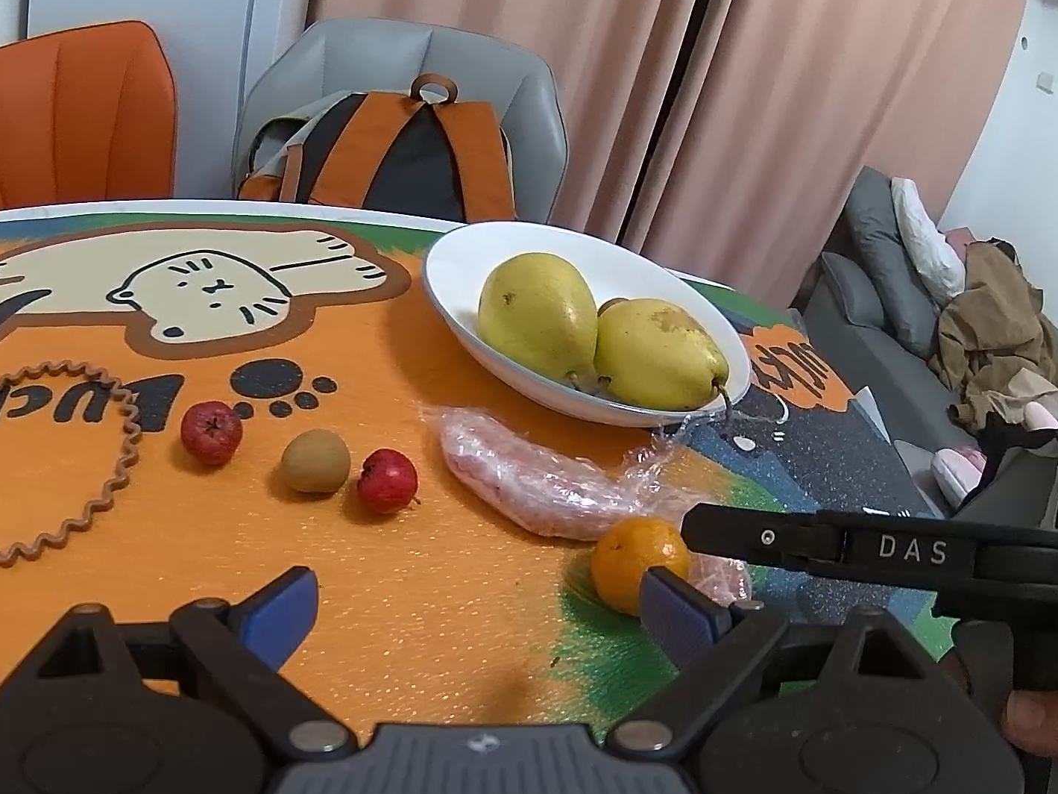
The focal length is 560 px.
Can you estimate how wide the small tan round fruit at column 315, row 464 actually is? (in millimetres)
28 mm
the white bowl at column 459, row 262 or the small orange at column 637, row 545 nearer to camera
the small orange
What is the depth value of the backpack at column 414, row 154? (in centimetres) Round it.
63 cm
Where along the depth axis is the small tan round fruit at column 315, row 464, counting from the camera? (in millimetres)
210 mm
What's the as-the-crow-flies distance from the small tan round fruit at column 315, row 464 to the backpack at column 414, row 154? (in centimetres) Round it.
56 cm
